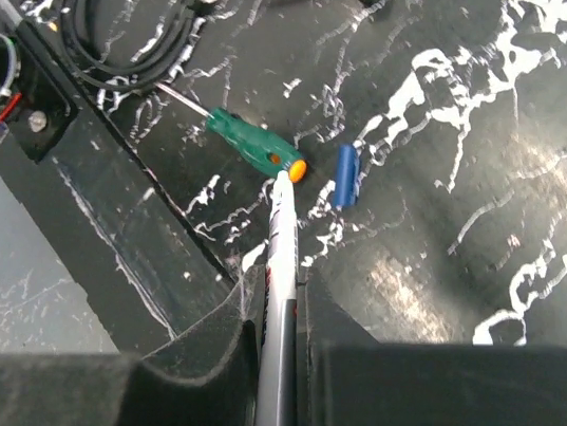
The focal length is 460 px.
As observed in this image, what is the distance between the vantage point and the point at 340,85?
1.038 feet

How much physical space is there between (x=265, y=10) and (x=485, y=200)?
0.690 feet

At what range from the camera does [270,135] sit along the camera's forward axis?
12.46 inches

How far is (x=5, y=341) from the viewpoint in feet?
1.501

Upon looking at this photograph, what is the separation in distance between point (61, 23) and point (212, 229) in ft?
0.832

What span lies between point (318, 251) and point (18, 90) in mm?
336

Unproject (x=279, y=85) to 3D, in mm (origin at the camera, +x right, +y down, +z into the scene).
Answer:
(-3, -93, 337)

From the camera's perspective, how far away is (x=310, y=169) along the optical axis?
1.063 ft

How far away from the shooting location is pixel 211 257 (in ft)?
1.181

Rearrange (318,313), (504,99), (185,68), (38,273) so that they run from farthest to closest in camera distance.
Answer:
(38,273) > (185,68) > (504,99) > (318,313)

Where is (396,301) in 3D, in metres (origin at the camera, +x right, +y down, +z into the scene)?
(0.074, 0.058, 0.294)

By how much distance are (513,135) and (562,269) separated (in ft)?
0.272

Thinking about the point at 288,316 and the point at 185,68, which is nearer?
the point at 288,316

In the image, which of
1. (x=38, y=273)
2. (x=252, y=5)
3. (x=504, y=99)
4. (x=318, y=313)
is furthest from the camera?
(x=38, y=273)

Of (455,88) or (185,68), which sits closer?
(455,88)

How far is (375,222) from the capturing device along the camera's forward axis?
302 millimetres

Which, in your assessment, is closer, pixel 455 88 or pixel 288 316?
pixel 288 316

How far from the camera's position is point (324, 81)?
1.055ft

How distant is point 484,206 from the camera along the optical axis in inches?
10.76

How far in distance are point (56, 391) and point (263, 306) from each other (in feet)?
0.248

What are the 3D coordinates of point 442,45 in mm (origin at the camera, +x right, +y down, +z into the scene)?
(102, -106, 288)

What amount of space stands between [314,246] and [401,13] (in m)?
0.167

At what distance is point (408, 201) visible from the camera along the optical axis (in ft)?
0.964
